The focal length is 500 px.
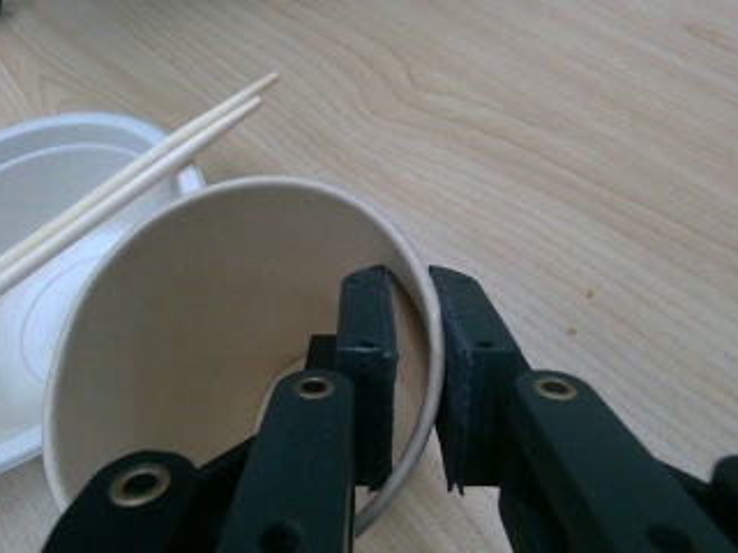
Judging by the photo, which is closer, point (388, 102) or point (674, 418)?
point (674, 418)

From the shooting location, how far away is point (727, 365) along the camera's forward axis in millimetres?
160

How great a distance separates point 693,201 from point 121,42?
0.303 m

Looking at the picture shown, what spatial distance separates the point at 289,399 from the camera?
6.7 cm

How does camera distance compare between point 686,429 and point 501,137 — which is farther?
point 501,137

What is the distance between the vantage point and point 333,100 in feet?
0.789

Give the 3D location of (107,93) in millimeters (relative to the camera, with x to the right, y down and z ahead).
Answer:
(-141, -99, 266)

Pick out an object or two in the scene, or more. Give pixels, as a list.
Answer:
- paper cup (211,346)

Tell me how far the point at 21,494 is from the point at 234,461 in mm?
158

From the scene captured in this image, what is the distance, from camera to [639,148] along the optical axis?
20.5 cm

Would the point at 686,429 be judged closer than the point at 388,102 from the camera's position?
Yes

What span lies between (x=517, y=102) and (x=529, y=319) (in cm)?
10.6

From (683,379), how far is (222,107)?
17.7 cm

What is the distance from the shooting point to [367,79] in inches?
9.62

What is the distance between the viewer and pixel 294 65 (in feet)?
0.841

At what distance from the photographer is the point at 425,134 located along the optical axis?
22.3 cm

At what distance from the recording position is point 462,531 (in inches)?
5.95

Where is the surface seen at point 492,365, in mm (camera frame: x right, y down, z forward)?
(18, 13, 75)
